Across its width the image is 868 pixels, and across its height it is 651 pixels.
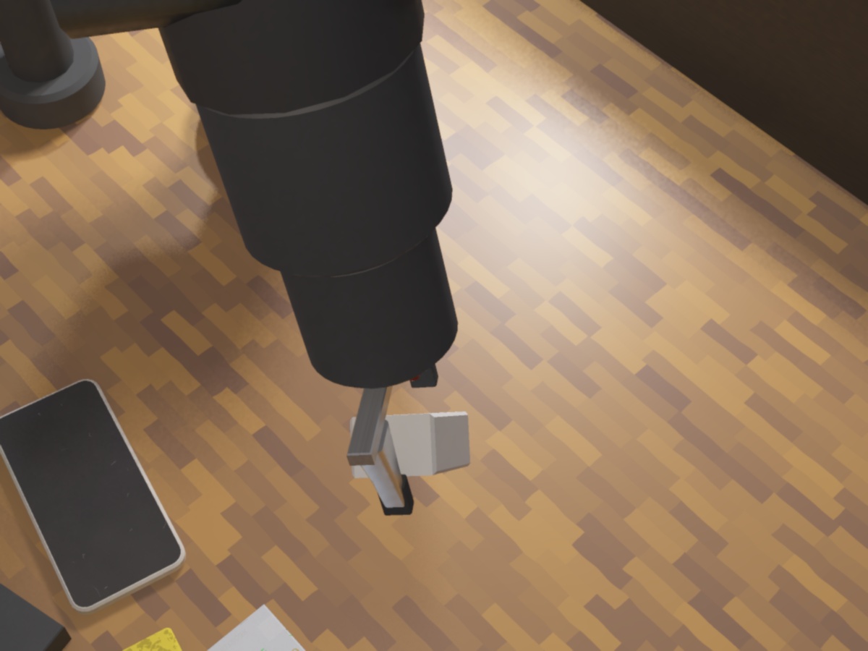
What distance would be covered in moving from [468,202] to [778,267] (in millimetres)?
219

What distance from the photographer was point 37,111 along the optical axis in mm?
951

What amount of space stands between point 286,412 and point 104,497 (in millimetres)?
123

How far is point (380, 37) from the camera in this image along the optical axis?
38.4 centimetres

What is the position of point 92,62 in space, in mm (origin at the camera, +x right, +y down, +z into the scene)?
(-248, -190, 963)

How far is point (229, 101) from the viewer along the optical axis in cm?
38.7

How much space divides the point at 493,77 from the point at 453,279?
19.0 centimetres

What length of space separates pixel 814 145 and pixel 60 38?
53.9 cm

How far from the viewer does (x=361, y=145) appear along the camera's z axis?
40.0cm

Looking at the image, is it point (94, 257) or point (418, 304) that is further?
point (94, 257)

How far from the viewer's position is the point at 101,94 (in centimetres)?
98.2

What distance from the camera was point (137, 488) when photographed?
805 millimetres

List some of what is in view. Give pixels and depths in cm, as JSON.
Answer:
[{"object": "phone", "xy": [88, 497], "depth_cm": 80.2}]

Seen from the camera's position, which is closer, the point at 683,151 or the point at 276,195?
the point at 276,195

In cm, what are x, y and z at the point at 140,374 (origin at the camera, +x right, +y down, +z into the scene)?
(-19.0, 3.2, 85.9)

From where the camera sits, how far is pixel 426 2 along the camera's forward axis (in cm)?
105.0

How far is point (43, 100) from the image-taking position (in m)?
0.944

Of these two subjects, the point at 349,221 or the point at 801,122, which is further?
the point at 801,122
